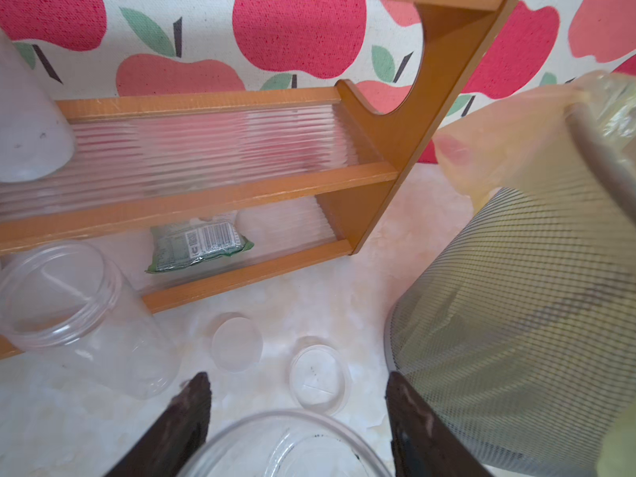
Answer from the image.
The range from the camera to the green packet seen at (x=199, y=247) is 306 millimeters.
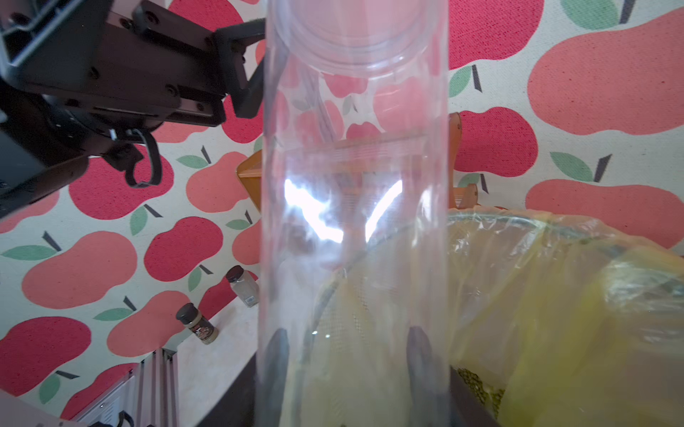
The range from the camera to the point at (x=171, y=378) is 572 millimeters.
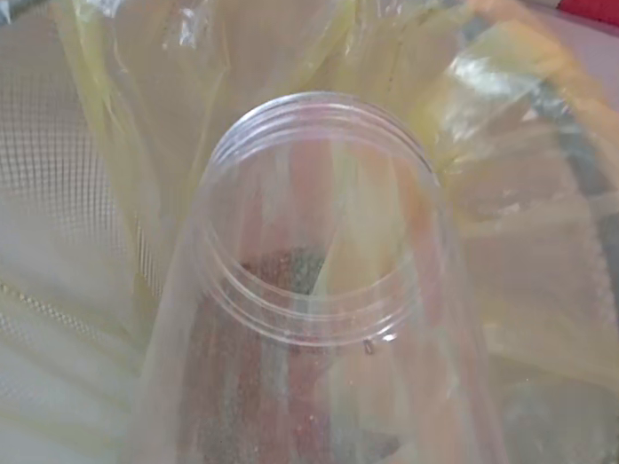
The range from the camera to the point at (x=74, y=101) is 217 millimeters.
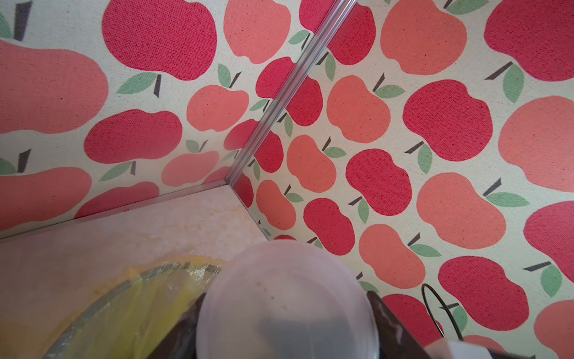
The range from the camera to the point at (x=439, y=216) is 544 millimeters.
